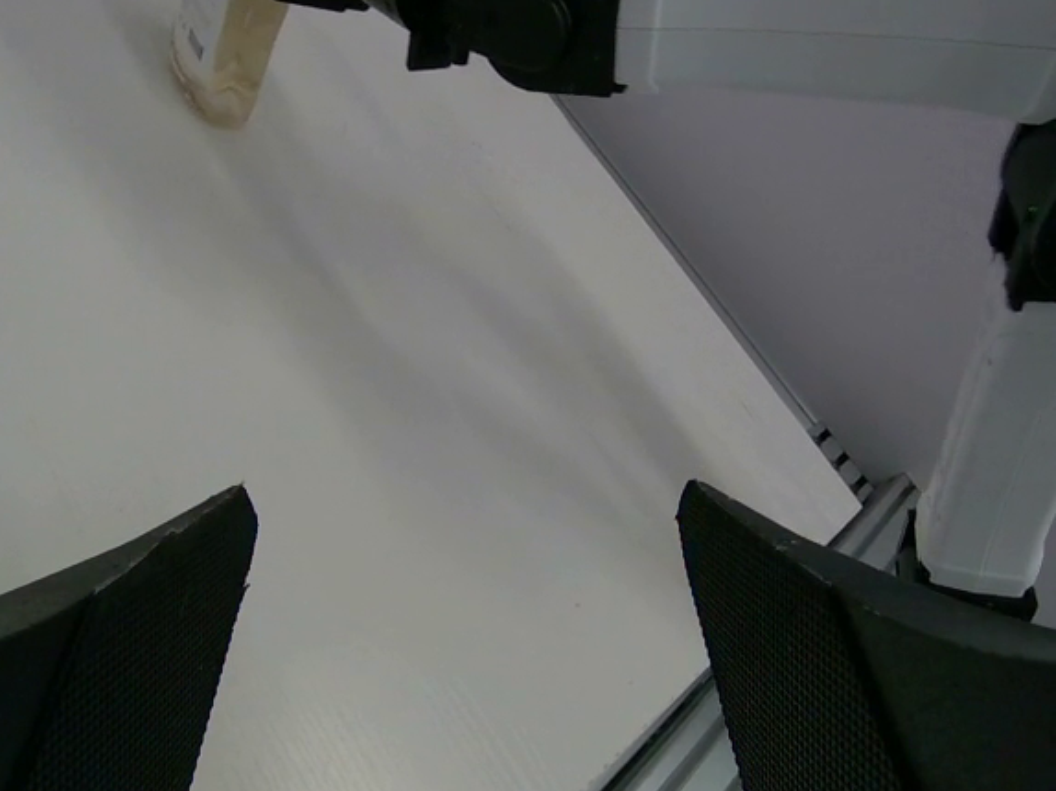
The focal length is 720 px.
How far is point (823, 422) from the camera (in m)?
0.799
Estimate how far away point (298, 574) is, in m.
0.363
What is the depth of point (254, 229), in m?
0.474
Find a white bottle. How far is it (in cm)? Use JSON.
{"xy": [229, 24], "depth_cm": 44.9}
